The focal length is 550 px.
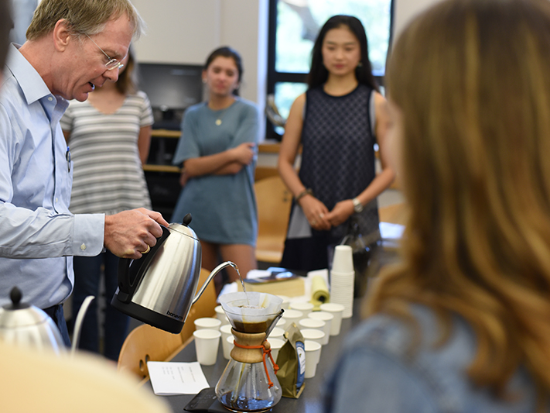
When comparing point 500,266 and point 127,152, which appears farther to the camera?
point 127,152

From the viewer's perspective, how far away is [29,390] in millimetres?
383

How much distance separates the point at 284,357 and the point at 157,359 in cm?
42

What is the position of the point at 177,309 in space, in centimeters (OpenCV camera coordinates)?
(-22, 23, 125)

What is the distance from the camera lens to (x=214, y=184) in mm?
2851

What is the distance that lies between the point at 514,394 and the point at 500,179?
0.21 m

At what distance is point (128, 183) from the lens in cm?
262

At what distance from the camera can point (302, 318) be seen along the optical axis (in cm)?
166

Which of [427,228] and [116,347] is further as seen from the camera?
[116,347]

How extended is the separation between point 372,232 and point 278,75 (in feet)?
8.72

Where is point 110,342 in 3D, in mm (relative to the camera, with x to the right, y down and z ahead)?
(-793, 652, 2668)

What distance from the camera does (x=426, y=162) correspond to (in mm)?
602

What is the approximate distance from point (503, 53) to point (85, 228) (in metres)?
1.08

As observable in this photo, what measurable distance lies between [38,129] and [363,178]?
4.73ft

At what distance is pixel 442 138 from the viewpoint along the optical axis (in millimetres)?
582

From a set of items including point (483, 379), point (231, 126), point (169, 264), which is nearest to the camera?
point (483, 379)

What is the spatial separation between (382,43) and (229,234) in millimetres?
2447

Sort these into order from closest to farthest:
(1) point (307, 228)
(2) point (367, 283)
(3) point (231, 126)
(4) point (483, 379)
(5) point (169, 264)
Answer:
(4) point (483, 379)
(5) point (169, 264)
(2) point (367, 283)
(1) point (307, 228)
(3) point (231, 126)

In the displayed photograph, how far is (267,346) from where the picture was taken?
118cm

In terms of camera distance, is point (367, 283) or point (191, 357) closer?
point (191, 357)

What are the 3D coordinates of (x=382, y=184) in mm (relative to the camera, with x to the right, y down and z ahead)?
(471, -98, 2418)

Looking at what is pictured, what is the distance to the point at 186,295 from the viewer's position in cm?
127

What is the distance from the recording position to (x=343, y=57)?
2.44 metres
